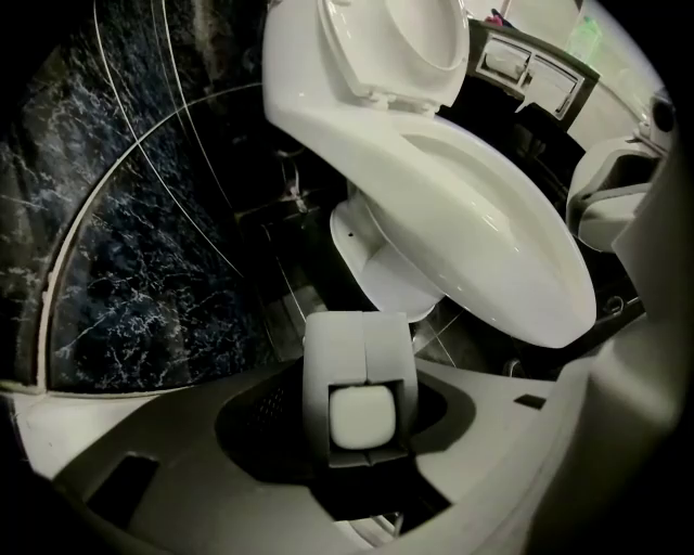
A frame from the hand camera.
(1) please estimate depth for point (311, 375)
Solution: Approximately 3.1 inches.
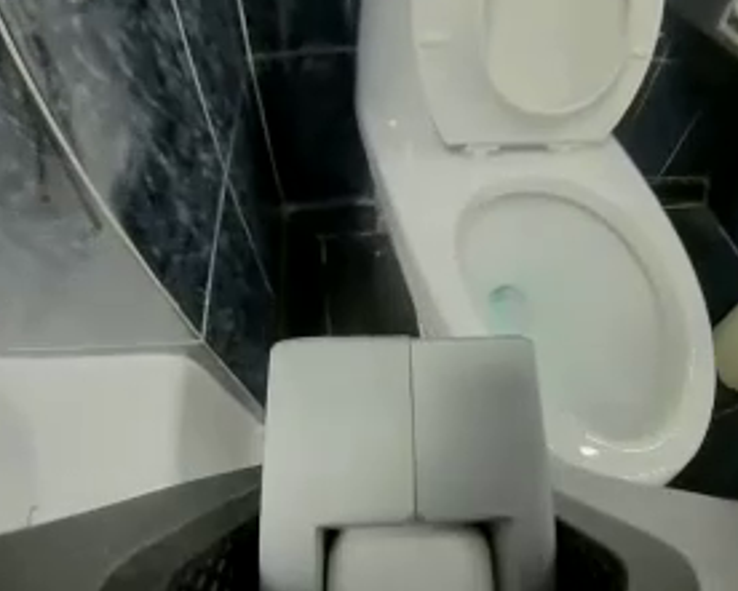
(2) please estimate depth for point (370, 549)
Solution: Approximately 2.8 inches.
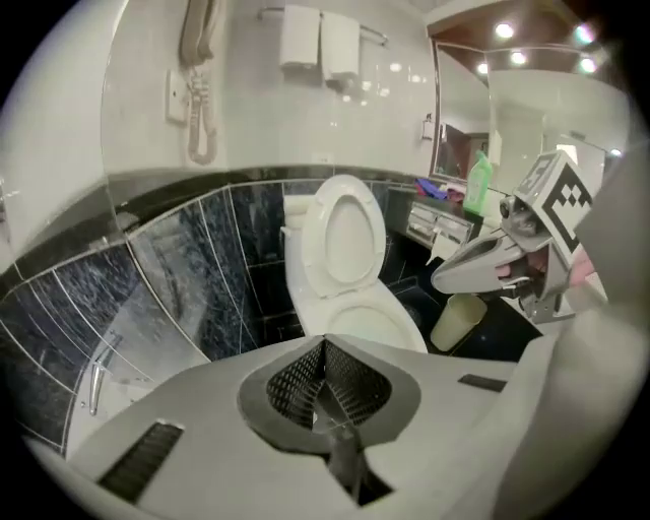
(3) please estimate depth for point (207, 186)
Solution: Approximately 12.6 inches.
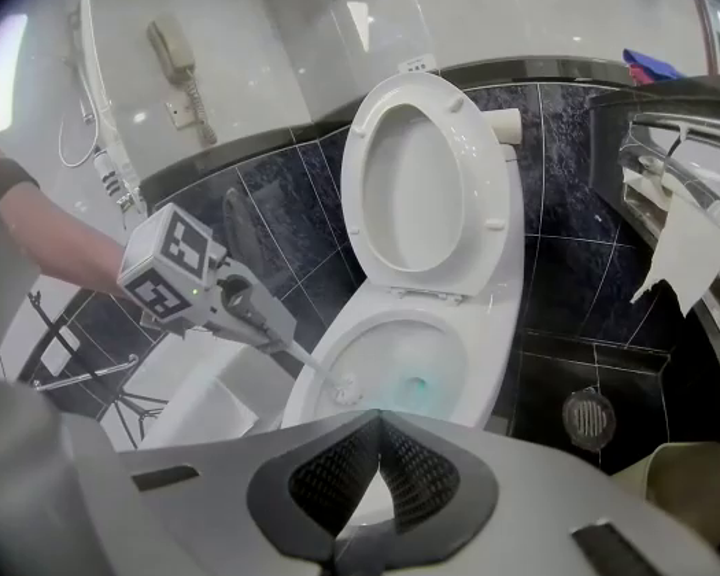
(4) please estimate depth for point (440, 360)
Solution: Approximately 18.1 inches.
